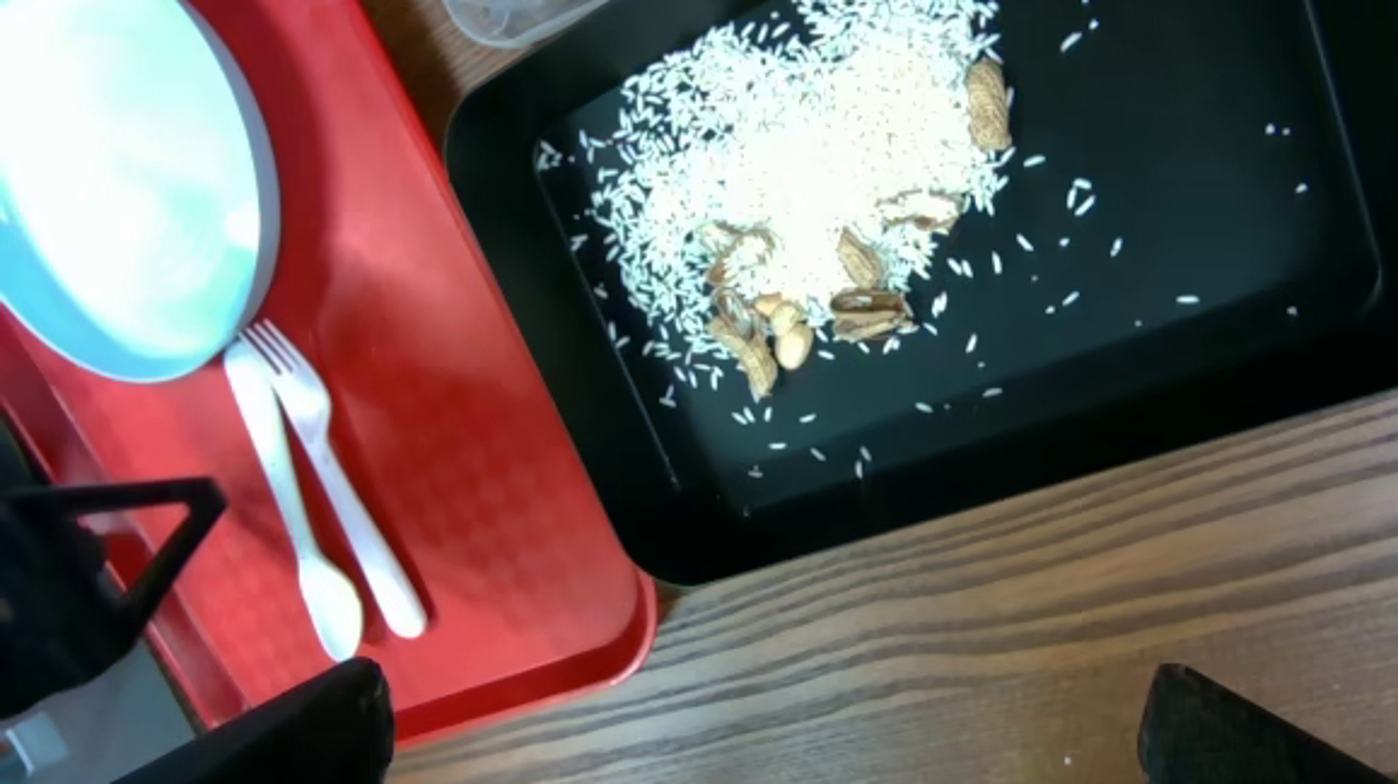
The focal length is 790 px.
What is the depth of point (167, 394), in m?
0.382
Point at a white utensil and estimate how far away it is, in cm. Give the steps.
Pixel: (298, 382)
Endpoints: (263, 321), (420, 633)
Apparent size = sqrt((420 - 263)^2 + (633 - 321)^2) = 349 px
Actual size ≈ 16.0 cm
Distance from the camera = focal length * actual size / apparent size = 790 * 16.0 / 349 = 36.2 cm
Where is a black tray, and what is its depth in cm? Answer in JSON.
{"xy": [1343, 273], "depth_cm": 23.4}
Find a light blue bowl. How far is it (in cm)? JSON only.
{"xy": [136, 153], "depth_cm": 34.2}
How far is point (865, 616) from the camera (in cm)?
31.4
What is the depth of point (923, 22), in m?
0.244
